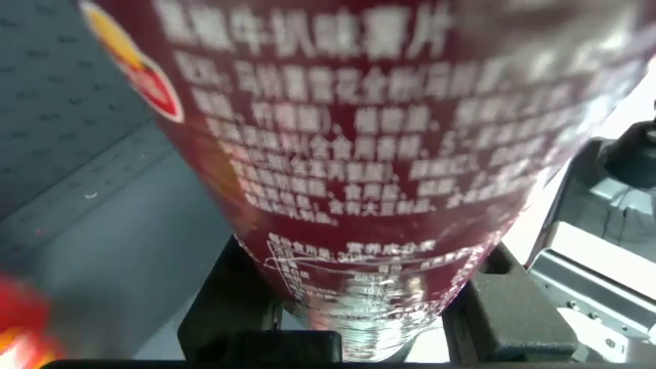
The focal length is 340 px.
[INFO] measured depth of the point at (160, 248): 34.8 cm
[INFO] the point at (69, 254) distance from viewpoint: 34.3 cm
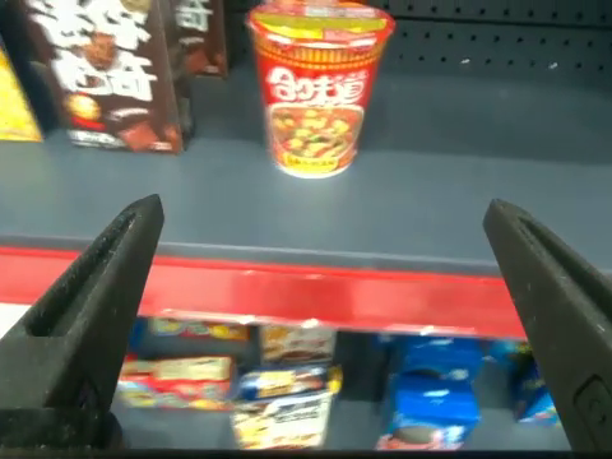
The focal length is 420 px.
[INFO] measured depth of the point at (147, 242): 11.1 cm
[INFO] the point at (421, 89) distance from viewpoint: 44.6 cm
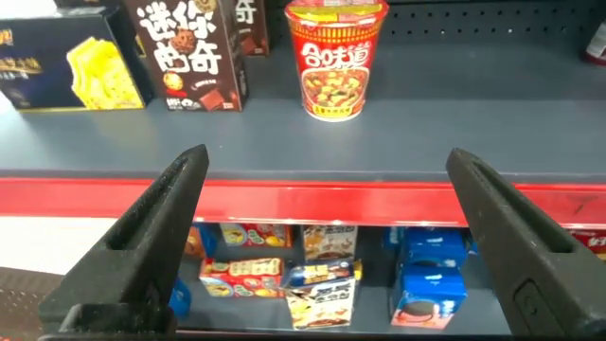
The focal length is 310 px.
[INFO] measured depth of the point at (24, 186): 28.5 cm
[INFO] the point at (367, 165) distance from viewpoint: 27.7 cm
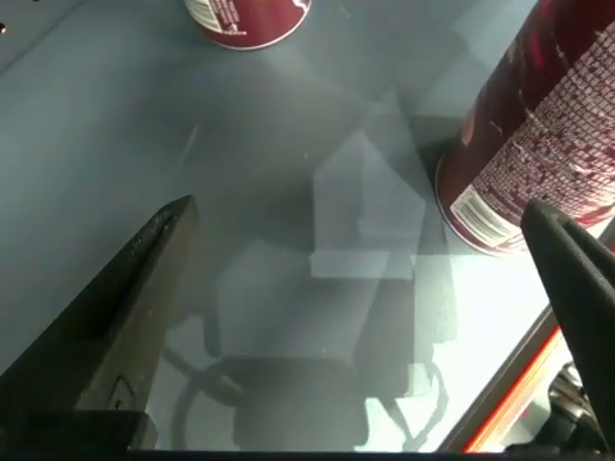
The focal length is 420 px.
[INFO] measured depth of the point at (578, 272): 9.4 cm
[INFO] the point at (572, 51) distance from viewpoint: 8.3 cm
